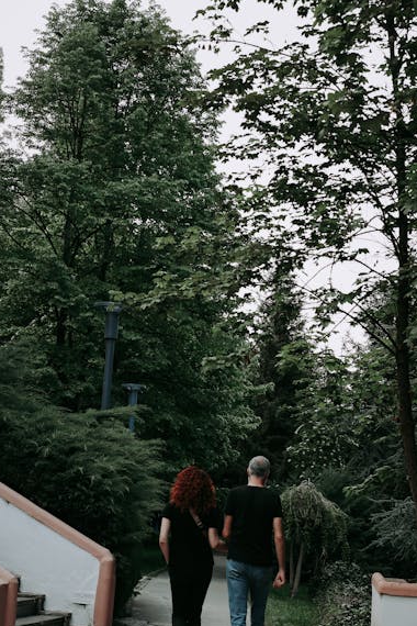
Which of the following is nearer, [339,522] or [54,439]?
[54,439]

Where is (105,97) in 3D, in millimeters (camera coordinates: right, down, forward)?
(-2773, -5821, 24551)

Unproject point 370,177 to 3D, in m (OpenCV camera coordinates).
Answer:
(1.92, -1.61, 10.77)

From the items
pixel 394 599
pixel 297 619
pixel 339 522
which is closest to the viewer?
pixel 394 599

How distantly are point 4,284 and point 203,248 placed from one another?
40.4ft

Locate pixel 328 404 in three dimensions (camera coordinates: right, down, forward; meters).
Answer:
(1.71, 1.30, 12.79)

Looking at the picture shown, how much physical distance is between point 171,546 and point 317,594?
16276mm

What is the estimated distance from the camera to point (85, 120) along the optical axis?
25.1 meters

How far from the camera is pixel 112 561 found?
1001cm

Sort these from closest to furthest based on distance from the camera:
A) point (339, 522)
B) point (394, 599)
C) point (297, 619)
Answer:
point (394, 599)
point (297, 619)
point (339, 522)

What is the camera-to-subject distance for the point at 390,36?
10.5m

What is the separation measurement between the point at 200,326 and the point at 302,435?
9635 mm

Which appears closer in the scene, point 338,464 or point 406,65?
point 406,65

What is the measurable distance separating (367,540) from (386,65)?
689 inches

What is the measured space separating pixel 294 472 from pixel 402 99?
2373 cm

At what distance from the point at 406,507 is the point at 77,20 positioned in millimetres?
16145

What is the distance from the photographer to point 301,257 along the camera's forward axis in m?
11.1

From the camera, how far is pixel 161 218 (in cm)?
2375

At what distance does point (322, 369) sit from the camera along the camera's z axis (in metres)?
13.1

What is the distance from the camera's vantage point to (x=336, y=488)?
1018 inches

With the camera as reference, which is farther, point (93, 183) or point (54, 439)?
point (93, 183)

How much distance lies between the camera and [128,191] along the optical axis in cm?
2273

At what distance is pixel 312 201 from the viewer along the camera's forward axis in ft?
35.9
